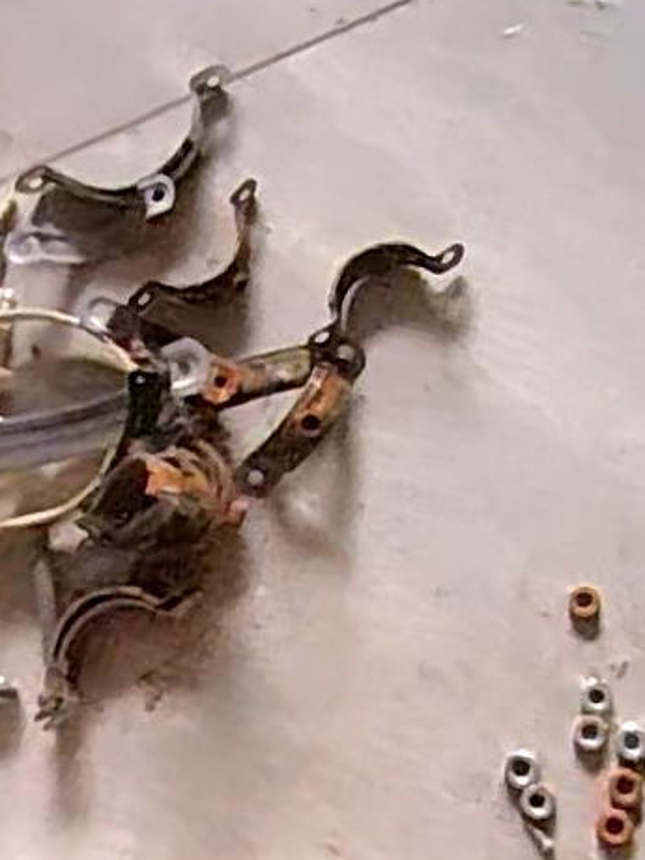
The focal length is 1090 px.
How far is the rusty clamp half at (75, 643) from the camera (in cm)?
46.9
